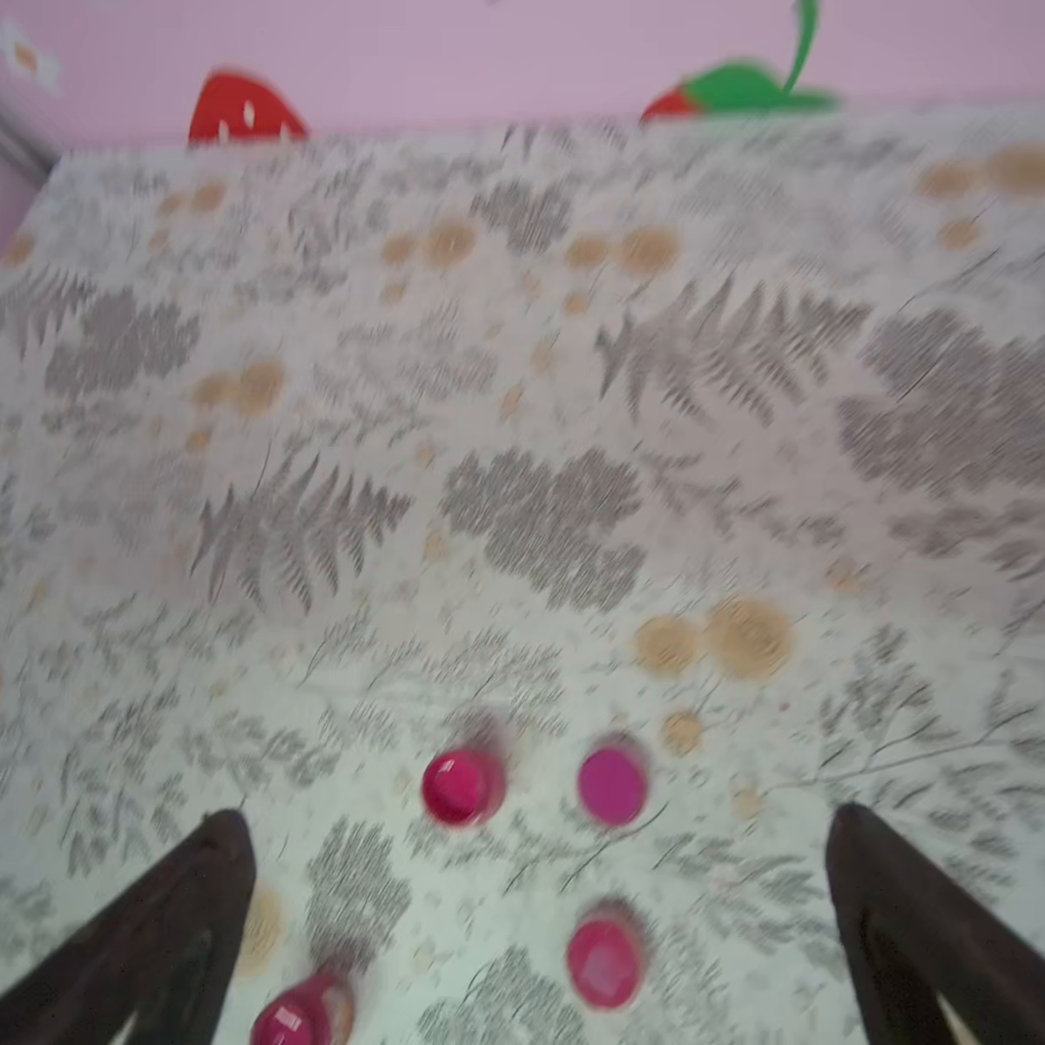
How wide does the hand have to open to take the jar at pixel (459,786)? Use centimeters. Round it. 4 cm
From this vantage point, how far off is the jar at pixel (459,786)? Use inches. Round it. 11 in
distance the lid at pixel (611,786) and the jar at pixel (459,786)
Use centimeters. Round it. 7 cm
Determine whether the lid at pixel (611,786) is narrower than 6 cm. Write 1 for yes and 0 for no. 1
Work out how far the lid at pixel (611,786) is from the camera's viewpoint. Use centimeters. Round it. 27 cm
